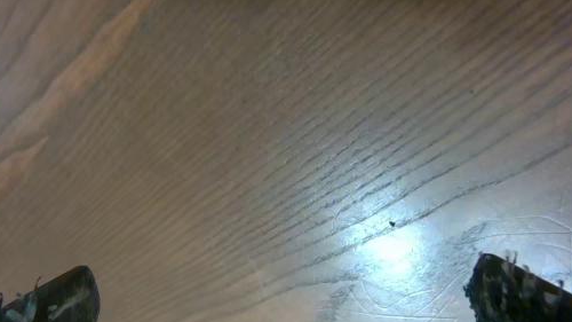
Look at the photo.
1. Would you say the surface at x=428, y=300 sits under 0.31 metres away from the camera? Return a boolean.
true
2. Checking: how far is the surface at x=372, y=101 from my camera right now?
17.7 centimetres
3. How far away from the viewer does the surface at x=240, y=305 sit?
24.0 centimetres
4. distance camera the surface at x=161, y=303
26.0 centimetres
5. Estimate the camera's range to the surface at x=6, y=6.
21.7 centimetres
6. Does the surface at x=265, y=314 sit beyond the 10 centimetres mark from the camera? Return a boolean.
true
